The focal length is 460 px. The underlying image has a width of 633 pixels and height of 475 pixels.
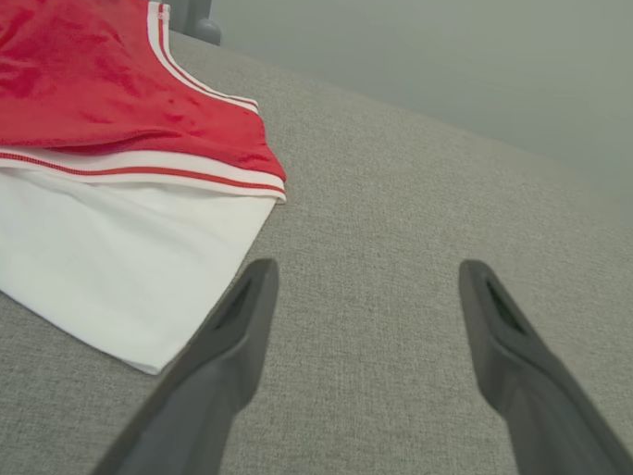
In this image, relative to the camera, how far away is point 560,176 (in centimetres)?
43.7

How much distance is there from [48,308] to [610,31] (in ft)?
2.533

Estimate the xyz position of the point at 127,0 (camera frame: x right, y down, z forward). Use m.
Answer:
(-0.143, -0.181, 0.356)

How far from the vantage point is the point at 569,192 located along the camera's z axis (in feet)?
1.363

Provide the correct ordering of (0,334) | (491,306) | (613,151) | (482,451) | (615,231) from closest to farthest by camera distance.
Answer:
(491,306) < (0,334) < (482,451) < (615,231) < (613,151)

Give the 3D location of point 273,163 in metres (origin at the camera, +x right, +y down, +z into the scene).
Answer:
(-0.024, -0.043, 0.269)

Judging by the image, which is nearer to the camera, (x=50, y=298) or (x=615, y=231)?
(x=50, y=298)

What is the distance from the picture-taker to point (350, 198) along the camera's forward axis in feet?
0.942

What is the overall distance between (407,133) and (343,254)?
176mm

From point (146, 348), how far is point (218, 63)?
26.0cm

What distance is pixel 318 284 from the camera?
0.234 metres

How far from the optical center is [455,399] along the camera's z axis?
215 millimetres

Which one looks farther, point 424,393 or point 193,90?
point 193,90

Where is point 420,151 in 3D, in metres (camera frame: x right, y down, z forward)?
(0.086, -0.070, 0.367)

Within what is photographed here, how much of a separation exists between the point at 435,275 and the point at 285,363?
111 mm

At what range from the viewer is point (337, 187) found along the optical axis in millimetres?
292

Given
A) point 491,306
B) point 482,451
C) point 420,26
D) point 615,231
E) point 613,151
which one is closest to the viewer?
point 491,306

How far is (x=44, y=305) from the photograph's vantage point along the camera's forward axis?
7.36 inches

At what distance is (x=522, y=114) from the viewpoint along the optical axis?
2.414ft

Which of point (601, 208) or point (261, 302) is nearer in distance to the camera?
point (261, 302)

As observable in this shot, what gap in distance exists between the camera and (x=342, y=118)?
1.198 ft

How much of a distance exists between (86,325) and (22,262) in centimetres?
3.9

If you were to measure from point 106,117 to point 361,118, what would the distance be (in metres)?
0.198
